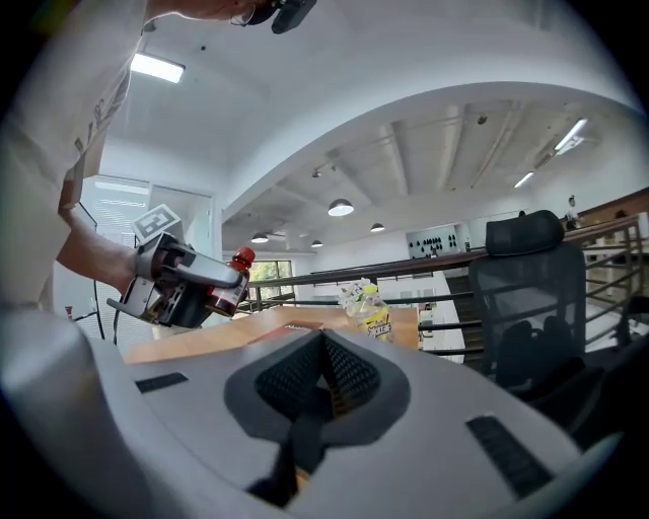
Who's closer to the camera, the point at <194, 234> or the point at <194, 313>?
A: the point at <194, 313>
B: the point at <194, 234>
A: the point at <194, 313>
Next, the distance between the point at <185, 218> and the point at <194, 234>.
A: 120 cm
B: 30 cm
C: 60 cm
B: 30 cm
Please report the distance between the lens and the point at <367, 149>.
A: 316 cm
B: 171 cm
A: 316 cm
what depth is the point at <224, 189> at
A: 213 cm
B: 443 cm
A: 213 cm
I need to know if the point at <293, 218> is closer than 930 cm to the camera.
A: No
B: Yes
B: Yes
